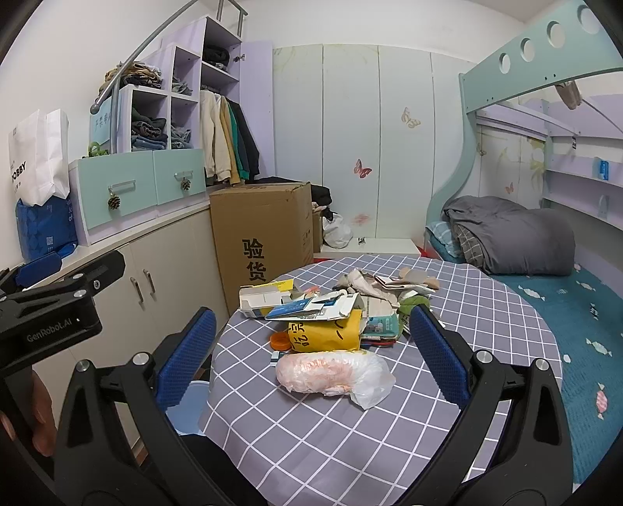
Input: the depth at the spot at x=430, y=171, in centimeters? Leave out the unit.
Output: 150.3
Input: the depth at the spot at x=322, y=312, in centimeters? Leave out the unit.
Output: 27.8
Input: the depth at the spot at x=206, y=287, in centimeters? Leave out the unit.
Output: 111.6
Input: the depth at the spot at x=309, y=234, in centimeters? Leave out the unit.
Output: 126.3
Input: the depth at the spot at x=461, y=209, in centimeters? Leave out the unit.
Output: 132.2
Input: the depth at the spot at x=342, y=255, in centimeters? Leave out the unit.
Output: 147.7
